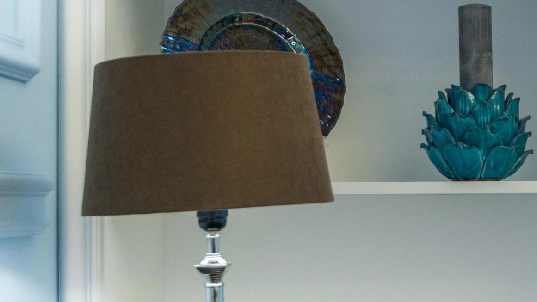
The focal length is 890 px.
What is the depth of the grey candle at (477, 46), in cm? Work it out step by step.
Endpoints: (467, 4), (469, 90)
Actual size ≈ 16.3 cm
Apparent size = √((469 - 467)² + (90 - 4)²) = 86 px
Depth = focal length · actual size / apparent size = 890 · 16.3 / 86 = 168.7 cm
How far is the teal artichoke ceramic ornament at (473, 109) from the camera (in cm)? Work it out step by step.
Endpoints: (477, 3), (476, 180)
Actual size ≈ 32.6 cm
Apparent size = √((477 - 476)² + (180 - 3)²) = 177 px
Depth = focal length · actual size / apparent size = 890 · 32.6 / 177 = 163.9 cm
